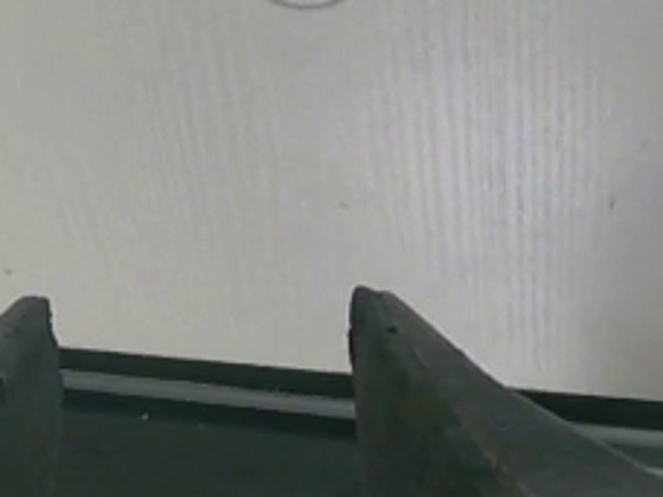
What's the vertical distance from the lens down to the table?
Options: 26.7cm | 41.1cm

26.7cm

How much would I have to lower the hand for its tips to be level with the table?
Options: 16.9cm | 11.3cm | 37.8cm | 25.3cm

16.9cm

